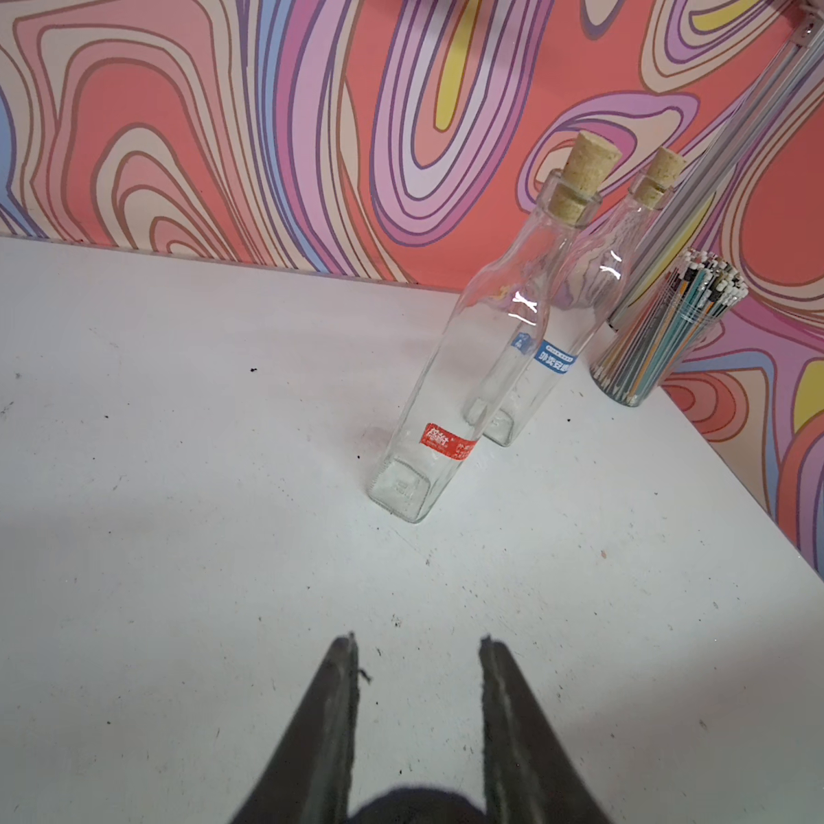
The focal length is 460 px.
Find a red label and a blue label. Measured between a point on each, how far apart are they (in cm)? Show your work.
Red label: at (435, 439), depth ≈ 31.2 cm
Blue label: at (559, 356), depth ≈ 40.3 cm
Offset in the image plane ≈ 12.8 cm
Depth offset = 40.3 - 31.2 = 9.1 cm
Total distance = √(offset in the image plane² + depth offset²) = √(12.8² + 9.1²) = 15.7 cm
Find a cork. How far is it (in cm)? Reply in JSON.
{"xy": [591, 158], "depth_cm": 21.5}
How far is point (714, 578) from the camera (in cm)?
47.1
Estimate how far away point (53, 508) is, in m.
0.287
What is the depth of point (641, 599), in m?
0.417
